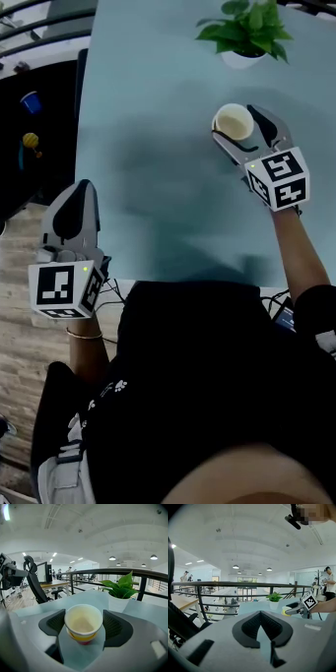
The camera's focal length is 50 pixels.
- What distance separates the cups at pixel (284, 611) from the camera?
- 0.27m or so.
- Order the spot at pixel (257, 548) and the spot at pixel (220, 594) by distance to the camera: which is closest?
- The spot at pixel (257, 548) is closer.
- Which of these two is further from the camera: the spot at pixel (276, 600), the spot at pixel (293, 606)?
- The spot at pixel (276, 600) is the farther one.
